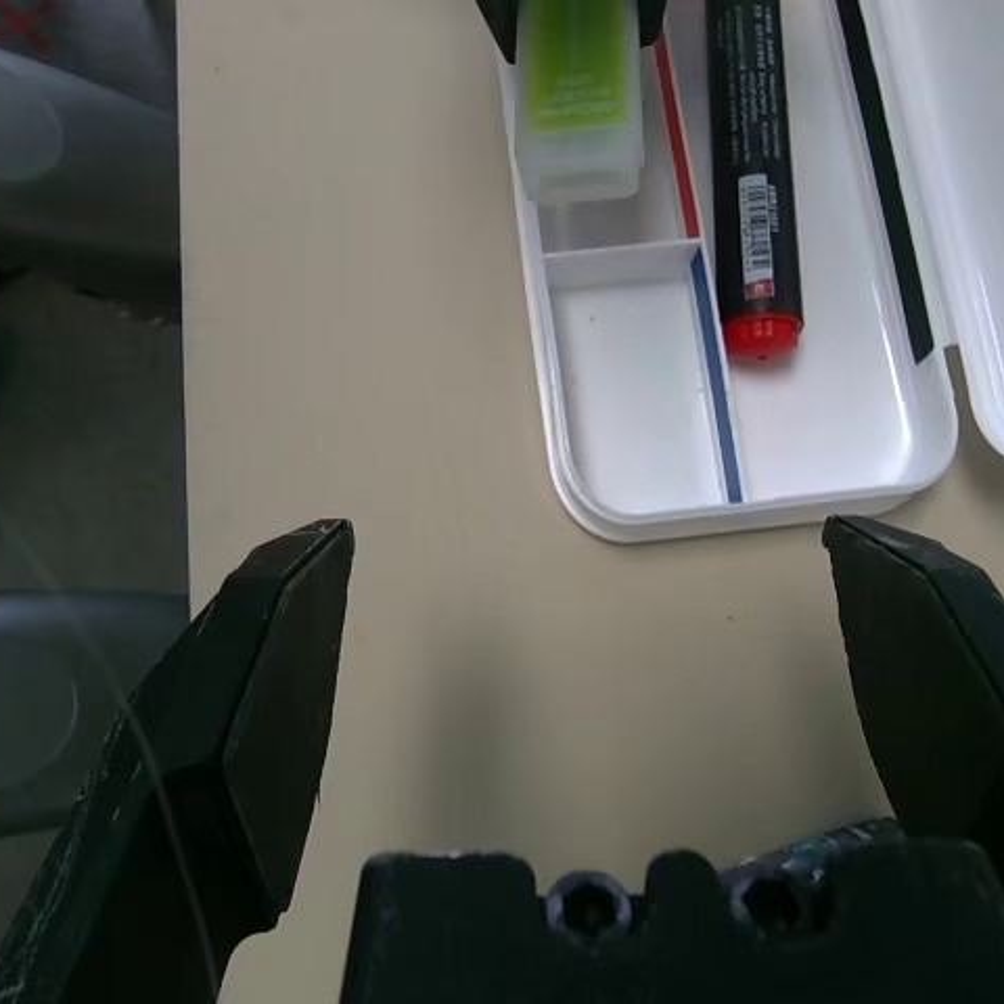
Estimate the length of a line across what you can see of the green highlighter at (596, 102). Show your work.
True size ~ 2.4 cm
Opposite edges: (517, 102), (641, 102)
Size in the image = 641 - 517 = 124 px
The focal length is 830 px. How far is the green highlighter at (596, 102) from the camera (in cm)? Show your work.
Depth = focal length * true size / size in the image = 830 * 2.4 / 124 = 16.1 cm
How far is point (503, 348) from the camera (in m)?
0.193
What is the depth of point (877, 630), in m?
0.107
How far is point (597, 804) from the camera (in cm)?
17.2
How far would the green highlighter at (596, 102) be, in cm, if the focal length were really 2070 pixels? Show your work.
Depth = focal length * true size / size in the image = 2070 * 2.4 / 124 = 40.1 cm
